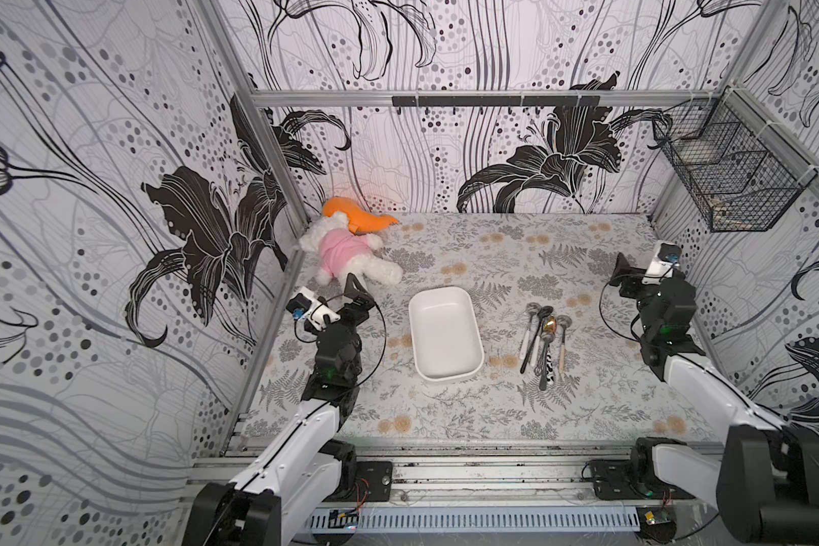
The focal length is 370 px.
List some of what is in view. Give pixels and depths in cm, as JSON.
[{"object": "orange plush toy", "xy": [359, 219], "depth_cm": 117.4}, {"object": "black bar on rail", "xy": [413, 100], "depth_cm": 92.7}, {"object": "black wire basket", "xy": [734, 166], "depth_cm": 90.0}]
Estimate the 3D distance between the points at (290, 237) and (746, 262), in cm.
129.0
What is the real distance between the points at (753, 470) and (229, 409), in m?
1.02
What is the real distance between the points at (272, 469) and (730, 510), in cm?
55.6
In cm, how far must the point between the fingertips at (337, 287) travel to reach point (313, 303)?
12.2
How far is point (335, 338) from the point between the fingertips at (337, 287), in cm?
20.9
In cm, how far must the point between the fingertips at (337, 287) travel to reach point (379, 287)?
25.7
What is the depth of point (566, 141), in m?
1.07
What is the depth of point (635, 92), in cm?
95.0
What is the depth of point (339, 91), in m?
0.94
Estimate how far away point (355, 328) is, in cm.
75.1
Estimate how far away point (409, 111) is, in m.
0.99
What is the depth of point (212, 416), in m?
0.84
